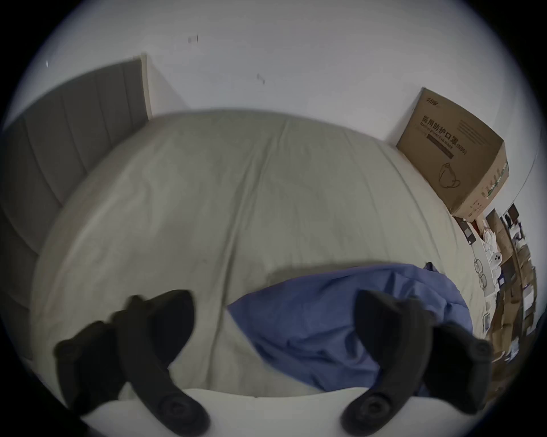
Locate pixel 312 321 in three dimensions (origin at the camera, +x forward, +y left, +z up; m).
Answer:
(0.163, -0.045, -0.120)

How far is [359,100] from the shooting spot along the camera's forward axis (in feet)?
2.049

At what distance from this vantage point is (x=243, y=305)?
162 millimetres

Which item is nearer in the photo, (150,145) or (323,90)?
(150,145)

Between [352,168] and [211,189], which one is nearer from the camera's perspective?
[211,189]

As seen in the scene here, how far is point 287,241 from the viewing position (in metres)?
0.236

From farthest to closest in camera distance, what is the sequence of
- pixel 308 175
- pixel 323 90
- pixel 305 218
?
1. pixel 323 90
2. pixel 308 175
3. pixel 305 218

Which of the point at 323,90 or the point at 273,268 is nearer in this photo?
the point at 273,268

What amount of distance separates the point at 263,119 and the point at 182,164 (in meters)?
0.415

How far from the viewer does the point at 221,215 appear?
24.6cm

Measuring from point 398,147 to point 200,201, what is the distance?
1190 millimetres

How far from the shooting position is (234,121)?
20.86 inches

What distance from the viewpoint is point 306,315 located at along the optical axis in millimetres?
166

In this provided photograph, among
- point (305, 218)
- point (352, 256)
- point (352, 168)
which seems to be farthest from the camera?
point (352, 168)

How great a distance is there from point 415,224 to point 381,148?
1.741ft

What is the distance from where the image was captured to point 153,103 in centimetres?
54.6

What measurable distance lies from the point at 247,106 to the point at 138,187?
2.125 ft

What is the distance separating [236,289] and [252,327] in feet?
0.165

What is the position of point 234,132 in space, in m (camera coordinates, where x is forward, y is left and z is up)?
(0.455, 0.122, 0.274)

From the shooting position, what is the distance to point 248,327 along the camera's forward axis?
149 millimetres

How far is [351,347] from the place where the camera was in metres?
0.144

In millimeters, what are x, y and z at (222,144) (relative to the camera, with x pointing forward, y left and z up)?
(391, 138, 200)

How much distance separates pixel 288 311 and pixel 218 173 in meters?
0.281
